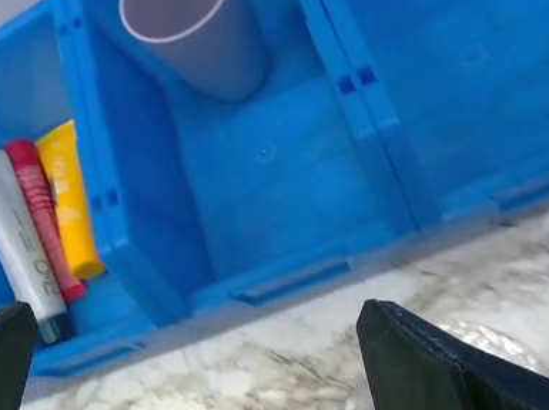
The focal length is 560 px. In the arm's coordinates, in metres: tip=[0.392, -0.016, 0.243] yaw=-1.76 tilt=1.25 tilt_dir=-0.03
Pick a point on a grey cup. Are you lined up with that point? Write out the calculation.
Grey cup: pixel (183, 3)
Where the gripper would land if it went straight down: (367, 377)
Offset right in the picture ≈ -0.085 m
Offset up in the picture ≈ 0.251 m
Picture right, in the arm's axes = (cos(yaw), sin(yaw)) = (cos(-1.76), sin(-1.76)) = (-0.188, -0.982)
Picture up, in the arm's axes = (-sin(yaw), cos(yaw)) = (0.982, -0.188)
Move = offset right × picture right + offset up × picture up = -0.085 × (-0.188, -0.982) + 0.251 × (0.982, -0.188) = (0.262, 0.036) m
Target = tip + move = (0.392, -0.016) + (0.262, 0.036) = (0.654, 0.020) m
Length of the move = √(0.262² + 0.036²) = 0.264 m
Lined up (within 0.02 m)? 0.264 ≥ 0.02, so no
